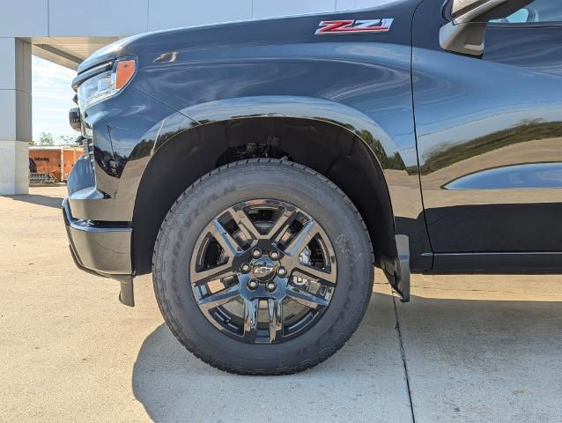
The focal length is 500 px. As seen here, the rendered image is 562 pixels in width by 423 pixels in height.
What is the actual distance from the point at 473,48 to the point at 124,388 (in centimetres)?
215

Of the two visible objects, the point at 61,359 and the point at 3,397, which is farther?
the point at 61,359

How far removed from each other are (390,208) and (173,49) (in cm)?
122

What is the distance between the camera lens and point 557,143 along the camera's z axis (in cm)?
214

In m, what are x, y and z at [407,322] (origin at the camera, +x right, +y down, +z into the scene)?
(0.79, 0.69, 3.12)

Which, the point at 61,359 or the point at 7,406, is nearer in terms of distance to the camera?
the point at 7,406

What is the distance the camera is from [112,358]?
2.57 meters

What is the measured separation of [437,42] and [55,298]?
3.03 metres

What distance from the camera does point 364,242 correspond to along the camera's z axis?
7.36 feet

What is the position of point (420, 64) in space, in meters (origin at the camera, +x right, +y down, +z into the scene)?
(0.62, -0.65, 2.21)

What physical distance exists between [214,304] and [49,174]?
74.8 feet

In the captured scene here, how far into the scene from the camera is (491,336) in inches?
112

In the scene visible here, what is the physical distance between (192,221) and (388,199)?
88 centimetres

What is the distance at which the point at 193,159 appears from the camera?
2.53 metres

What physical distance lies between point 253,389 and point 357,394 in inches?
17.9

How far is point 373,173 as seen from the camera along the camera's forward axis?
2324 mm

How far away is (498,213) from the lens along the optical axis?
7.20 feet

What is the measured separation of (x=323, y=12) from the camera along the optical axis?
2365 millimetres

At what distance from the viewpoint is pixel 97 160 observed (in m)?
2.27

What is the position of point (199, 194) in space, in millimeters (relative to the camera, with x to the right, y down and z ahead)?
(-366, -77, 2246)
